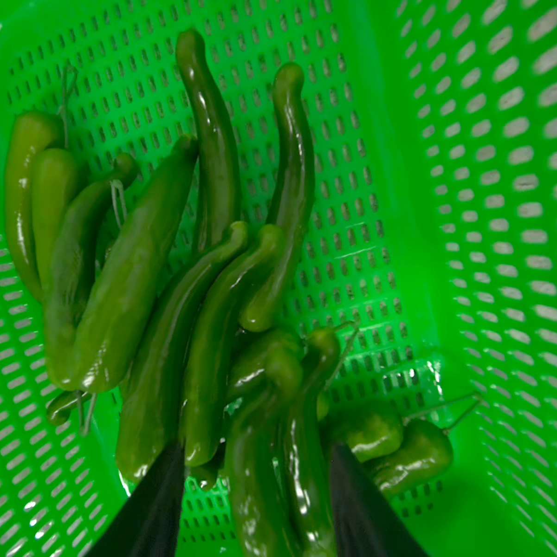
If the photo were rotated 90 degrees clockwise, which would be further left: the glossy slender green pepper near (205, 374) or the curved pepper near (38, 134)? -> The glossy slender green pepper.
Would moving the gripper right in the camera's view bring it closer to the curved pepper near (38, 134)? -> No.
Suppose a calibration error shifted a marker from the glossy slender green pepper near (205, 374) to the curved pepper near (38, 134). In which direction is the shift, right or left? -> Left.
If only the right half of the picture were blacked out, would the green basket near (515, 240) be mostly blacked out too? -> Yes.
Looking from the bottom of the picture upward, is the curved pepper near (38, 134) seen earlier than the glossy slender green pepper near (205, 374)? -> No.
